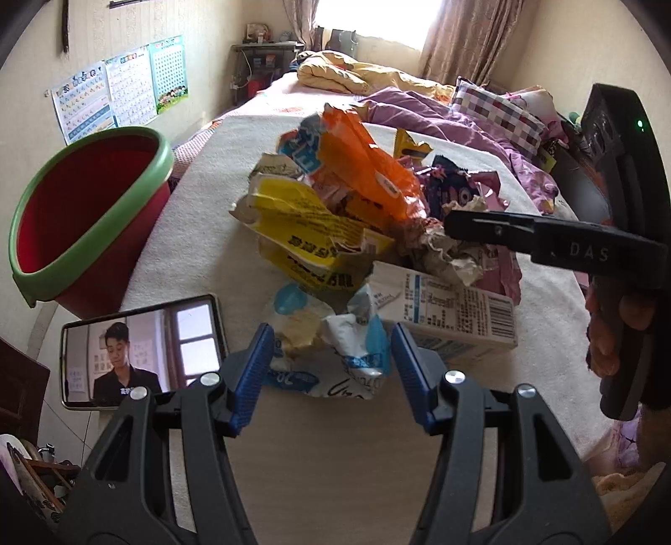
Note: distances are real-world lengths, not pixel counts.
Calculate the distance from point (365, 118) to point (420, 61). Round it.
around 2.0 m
Range to point (365, 118)? Round it.
around 0.9 m
Need depth of point (233, 130) from the camera. Round it.
around 0.3 m
How far back from the lens is point (248, 49)? Round it.
around 1.9 m
Give the depth of point (375, 91) relative to the camera. Round it.
around 1.5 m
